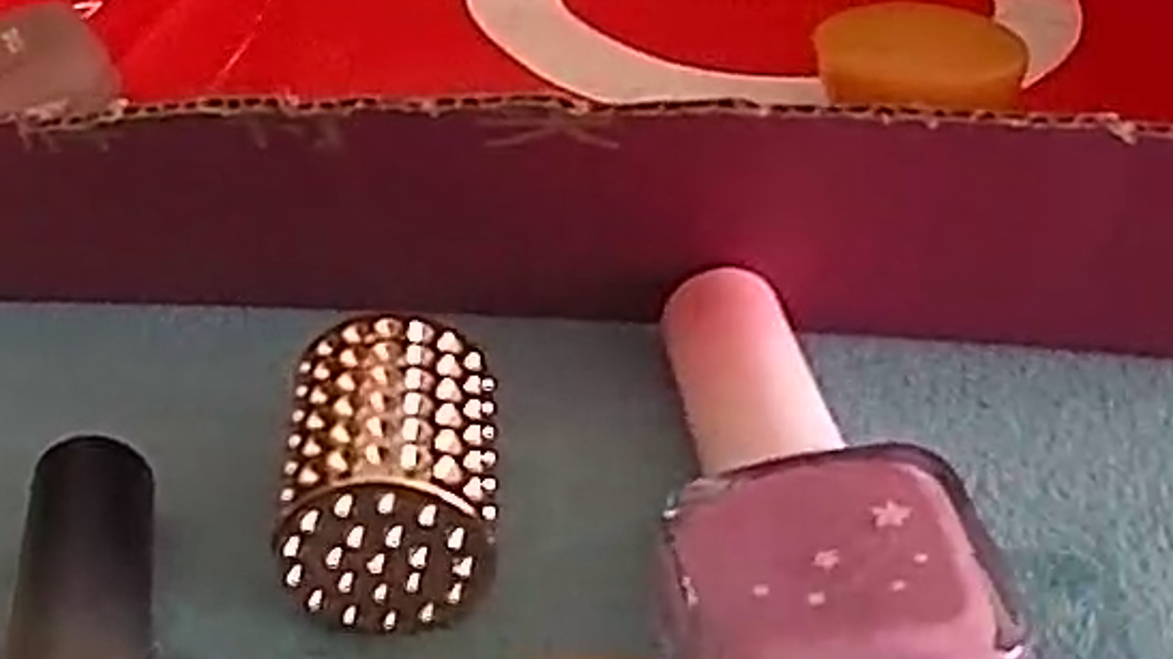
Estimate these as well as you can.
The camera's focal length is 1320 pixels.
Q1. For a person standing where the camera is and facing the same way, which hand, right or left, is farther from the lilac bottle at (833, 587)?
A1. left

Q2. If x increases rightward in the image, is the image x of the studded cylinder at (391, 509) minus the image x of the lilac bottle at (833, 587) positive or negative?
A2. negative

